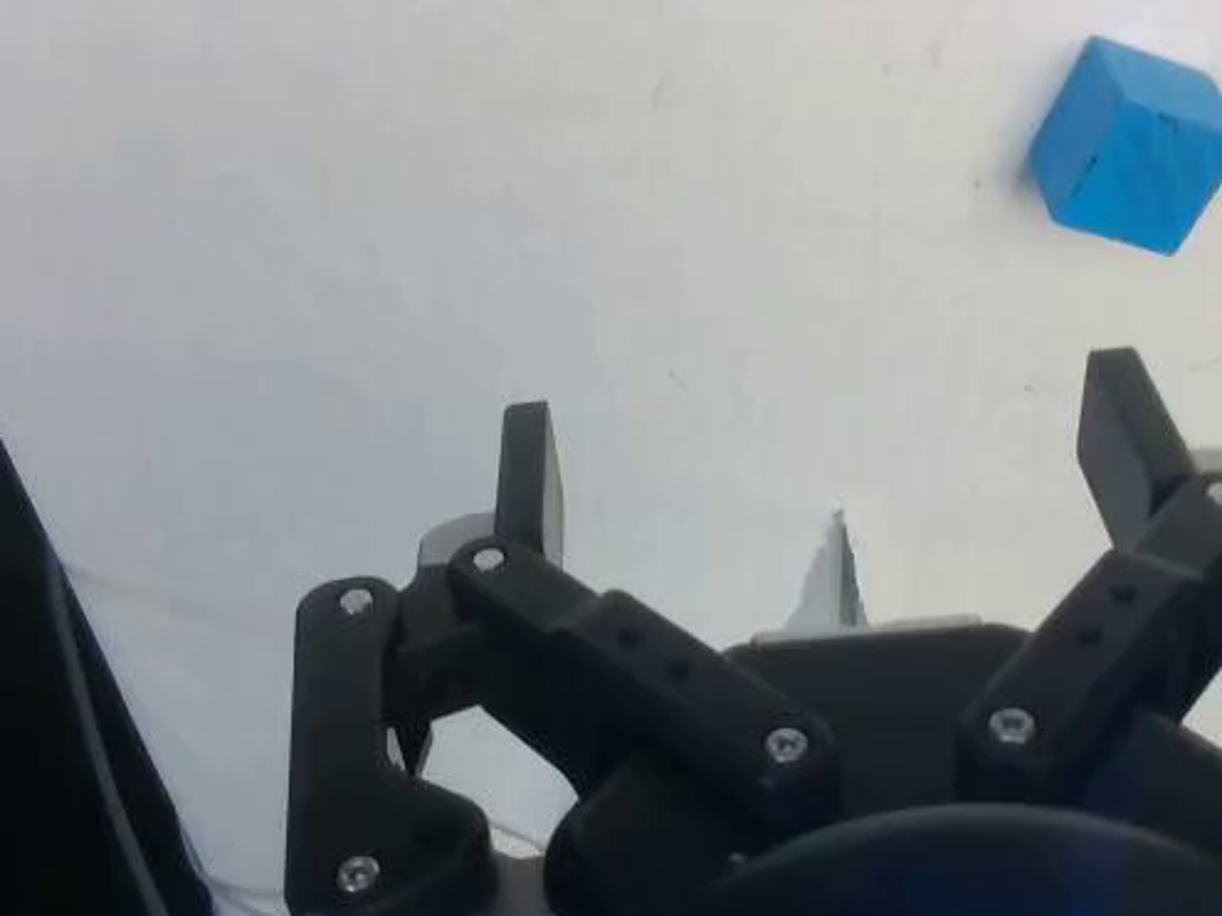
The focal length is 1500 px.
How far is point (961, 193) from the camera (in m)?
0.586
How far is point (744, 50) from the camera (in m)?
0.545
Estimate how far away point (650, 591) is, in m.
0.739
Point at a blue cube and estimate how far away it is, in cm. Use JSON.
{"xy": [1134, 146], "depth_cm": 51.8}
